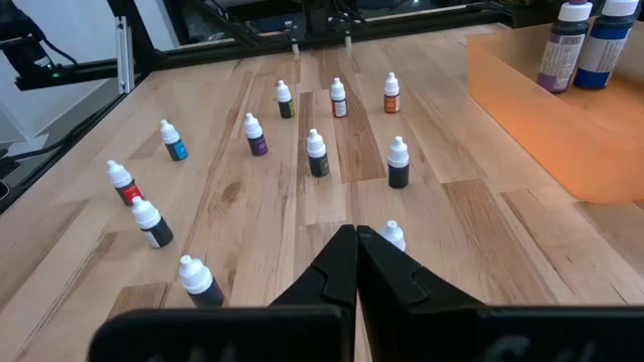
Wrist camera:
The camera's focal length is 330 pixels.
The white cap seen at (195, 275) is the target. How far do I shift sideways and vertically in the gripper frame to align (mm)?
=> Left 89 millimetres, down 69 millimetres.
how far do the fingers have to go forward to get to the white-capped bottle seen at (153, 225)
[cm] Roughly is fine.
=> 14 centimetres.
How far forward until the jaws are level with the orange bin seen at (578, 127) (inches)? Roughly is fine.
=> 6 inches.
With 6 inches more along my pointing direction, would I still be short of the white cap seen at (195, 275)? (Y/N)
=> N.
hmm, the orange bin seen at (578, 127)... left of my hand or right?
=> Right.
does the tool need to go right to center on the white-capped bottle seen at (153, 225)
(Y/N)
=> N.
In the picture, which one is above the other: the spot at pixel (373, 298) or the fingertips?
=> The fingertips.
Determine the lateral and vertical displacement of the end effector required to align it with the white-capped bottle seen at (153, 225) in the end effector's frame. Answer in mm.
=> Left 148 millimetres, down 70 millimetres.
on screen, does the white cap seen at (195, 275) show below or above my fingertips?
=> Below.
